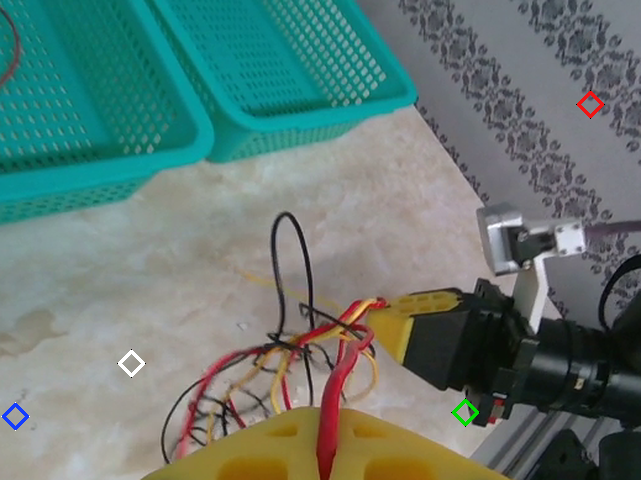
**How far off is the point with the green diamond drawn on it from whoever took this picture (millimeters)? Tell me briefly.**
About 491 millimeters from the camera.

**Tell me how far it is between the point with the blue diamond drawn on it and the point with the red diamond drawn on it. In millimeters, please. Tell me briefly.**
Straight line: 711 millimeters.

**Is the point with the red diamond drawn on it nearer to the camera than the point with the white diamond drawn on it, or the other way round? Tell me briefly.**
The point with the white diamond drawn on it, it seems.

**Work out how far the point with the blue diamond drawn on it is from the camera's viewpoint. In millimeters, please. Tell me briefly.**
About 303 millimeters.

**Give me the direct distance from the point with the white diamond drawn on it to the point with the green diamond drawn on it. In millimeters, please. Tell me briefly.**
I'd say 330 millimeters.

